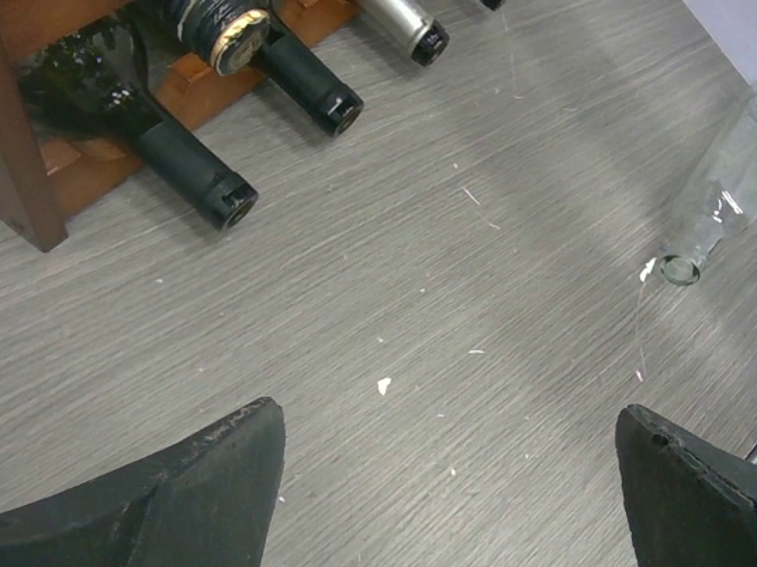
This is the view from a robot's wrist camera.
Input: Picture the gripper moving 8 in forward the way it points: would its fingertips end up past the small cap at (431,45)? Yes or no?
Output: no
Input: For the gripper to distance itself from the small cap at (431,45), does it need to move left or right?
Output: right
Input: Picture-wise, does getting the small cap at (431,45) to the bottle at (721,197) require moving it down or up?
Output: down
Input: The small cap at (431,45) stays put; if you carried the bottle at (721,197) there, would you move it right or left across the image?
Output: left
